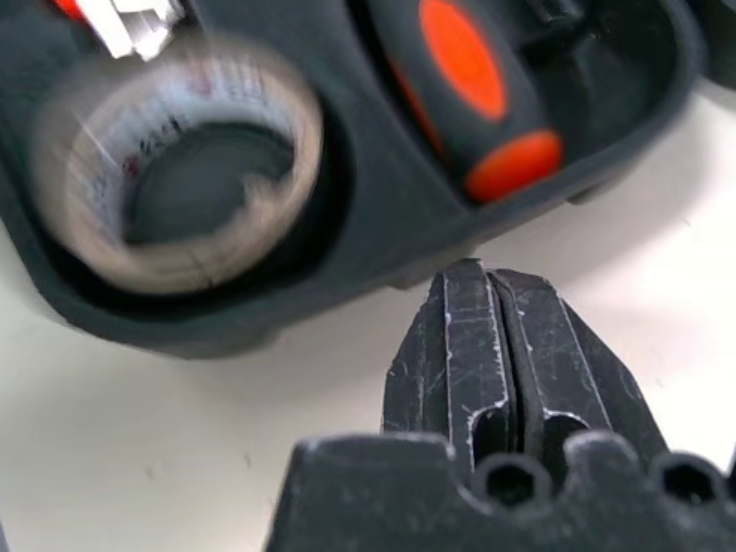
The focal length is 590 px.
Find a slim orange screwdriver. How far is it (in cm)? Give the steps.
Position in the image: (468, 85)
Edges: (391, 66), (487, 18)
Size in pixels = sqrt((487 - 391)^2 + (66 - 18)^2) = 107 px
Actual size ≈ 2.4 cm
Depth = focal length * actual size / size in pixels = 590 * 2.4 / 107 = 13.2 cm
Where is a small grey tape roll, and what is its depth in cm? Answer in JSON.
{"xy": [121, 112], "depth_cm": 13.1}
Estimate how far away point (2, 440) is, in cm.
12.2
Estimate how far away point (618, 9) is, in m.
0.132
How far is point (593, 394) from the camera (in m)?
0.065
